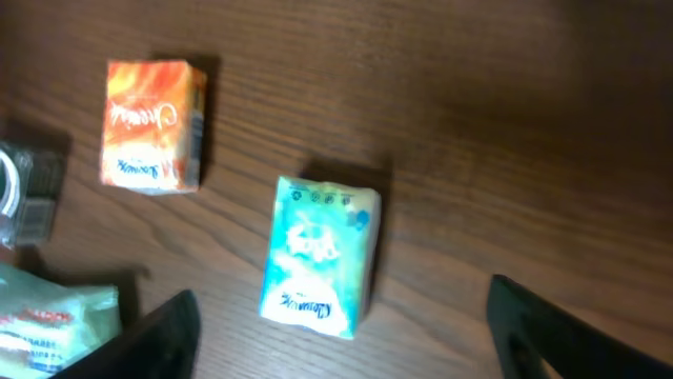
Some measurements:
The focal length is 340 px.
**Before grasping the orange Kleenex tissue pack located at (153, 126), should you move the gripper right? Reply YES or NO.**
NO

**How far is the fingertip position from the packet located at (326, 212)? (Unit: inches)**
around 2.9 inches

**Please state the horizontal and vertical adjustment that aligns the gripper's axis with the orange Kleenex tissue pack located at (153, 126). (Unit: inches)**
left 4.0 inches / up 0.9 inches

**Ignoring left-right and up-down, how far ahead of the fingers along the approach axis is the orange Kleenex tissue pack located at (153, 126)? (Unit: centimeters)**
around 11.6 centimeters

